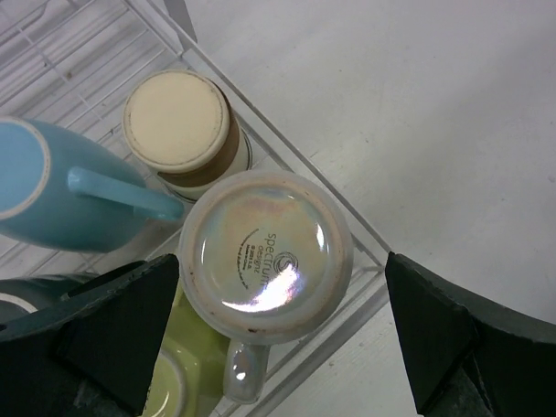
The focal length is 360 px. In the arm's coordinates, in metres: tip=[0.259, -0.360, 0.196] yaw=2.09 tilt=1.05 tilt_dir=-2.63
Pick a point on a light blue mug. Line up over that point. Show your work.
Light blue mug: at (50, 197)
Spot straight below the gripper: (279, 283)
Offset right in the image ≈ -0.123 m
Offset up in the image ≈ 0.046 m
Image right, in the arm's axes = (cos(yaw), sin(yaw)) = (cos(2.09), sin(2.09)) = (-0.496, 0.868)
Image up, in the arm's axes = (-sin(yaw), cos(yaw)) = (-0.868, -0.496)
Move = offset right * image right + offset up * image up = -0.123 * (-0.496, 0.868) + 0.046 * (-0.868, -0.496) = (0.021, -0.130) m
Goal = tip + move = (0.259, -0.360) + (0.021, -0.130) = (0.280, -0.490) m
Distance to move = sqrt(0.021^2 + (-0.130)^2) = 0.132 m
Lined up before the move (within 0.02 m)? 0.132 >= 0.02, so no
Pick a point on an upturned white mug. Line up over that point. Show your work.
Upturned white mug: at (265, 247)
Spot straight below the gripper: (279, 283)
Offset right in the image ≈ -0.006 m
Offset up in the image ≈ 0.017 m
Image right, in the arm's axes = (cos(yaw), sin(yaw)) = (cos(2.09), sin(2.09)) = (-0.496, 0.868)
Image up, in the arm's axes = (-sin(yaw), cos(yaw)) = (-0.868, -0.496)
Move = offset right * image right + offset up * image up = -0.006 * (-0.496, 0.868) + 0.017 * (-0.868, -0.496) = (-0.012, -0.014) m
Goal = tip + move = (0.259, -0.360) + (-0.012, -0.014) = (0.247, -0.374) m
Distance to move = sqrt((-0.012)^2 + (-0.014)^2) = 0.018 m
Lined up before the move (within 0.02 m)? 0.018 < 0.02, so yes
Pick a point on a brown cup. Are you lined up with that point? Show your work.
Brown cup: at (183, 128)
Spot straight below the gripper: (279, 283)
Offset right in the image ≈ -0.058 m
Offset up in the image ≈ 0.091 m
Image right, in the arm's axes = (cos(yaw), sin(yaw)) = (cos(2.09), sin(2.09)) = (-0.496, 0.868)
Image up, in the arm's axes = (-sin(yaw), cos(yaw)) = (-0.868, -0.496)
Move = offset right * image right + offset up * image up = -0.058 * (-0.496, 0.868) + 0.091 * (-0.868, -0.496) = (-0.050, -0.095) m
Goal = tip + move = (0.259, -0.360) + (-0.050, -0.095) = (0.209, -0.455) m
Distance to move = sqrt((-0.050)^2 + (-0.095)^2) = 0.107 m
Lined up (within 0.02 m)? 0.107 >= 0.02, so no
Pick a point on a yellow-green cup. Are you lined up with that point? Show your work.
Yellow-green cup: at (174, 389)
Spot straight below the gripper: (279, 283)
Offset right in the image ≈ -0.049 m
Offset up in the image ≈ -0.049 m
Image right, in the arm's axes = (cos(yaw), sin(yaw)) = (cos(2.09), sin(2.09)) = (-0.496, 0.868)
Image up, in the arm's axes = (-sin(yaw), cos(yaw)) = (-0.868, -0.496)
Move = offset right * image right + offset up * image up = -0.049 * (-0.496, 0.868) + (-0.049) * (-0.868, -0.496) = (0.067, -0.018) m
Goal = tip + move = (0.259, -0.360) + (0.067, -0.018) = (0.326, -0.378) m
Distance to move = sqrt(0.067^2 + (-0.018)^2) = 0.069 m
Lined up (within 0.02 m)? 0.069 >= 0.02, so no
